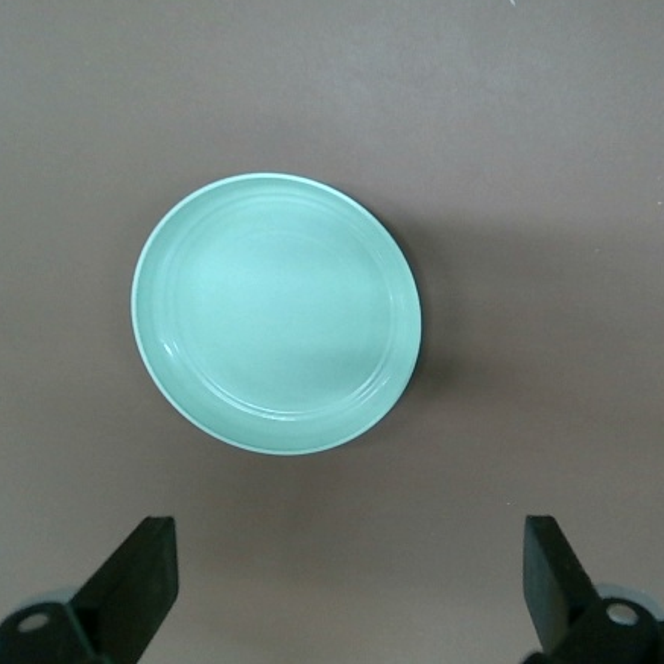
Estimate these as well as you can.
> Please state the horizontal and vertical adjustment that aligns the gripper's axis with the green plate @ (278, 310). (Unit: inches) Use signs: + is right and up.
-2.7, 1.4
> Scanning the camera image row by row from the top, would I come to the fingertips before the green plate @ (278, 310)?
no
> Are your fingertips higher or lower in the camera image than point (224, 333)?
lower
